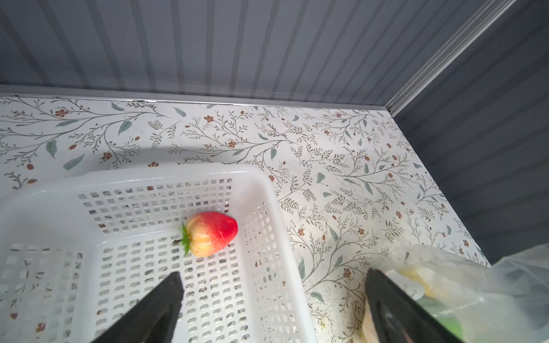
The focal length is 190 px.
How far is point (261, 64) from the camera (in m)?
0.445
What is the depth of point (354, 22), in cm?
42.1
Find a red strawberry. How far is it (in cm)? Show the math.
Pixel: (210, 230)
Endpoints: (182, 234), (236, 234)
Apparent size = 236 - 182 = 54 px
Physical size ~ 7.3 cm
Depth = focal length * physical size / apparent size = 190 * 7.3 / 54 = 25.7 cm
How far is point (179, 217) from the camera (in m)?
0.284
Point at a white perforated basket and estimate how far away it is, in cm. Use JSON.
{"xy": [90, 231], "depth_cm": 24.8}
